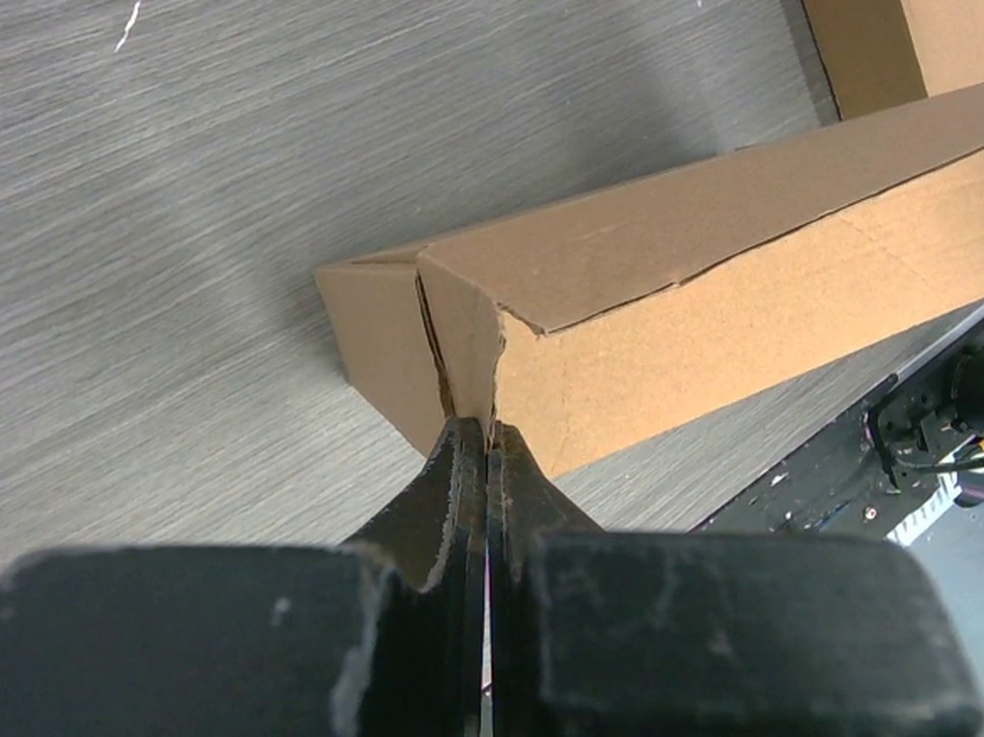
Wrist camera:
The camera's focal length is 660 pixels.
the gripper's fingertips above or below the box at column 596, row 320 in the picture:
Below.
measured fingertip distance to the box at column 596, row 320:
3.8 cm.
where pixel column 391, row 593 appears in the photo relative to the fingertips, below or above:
Below.
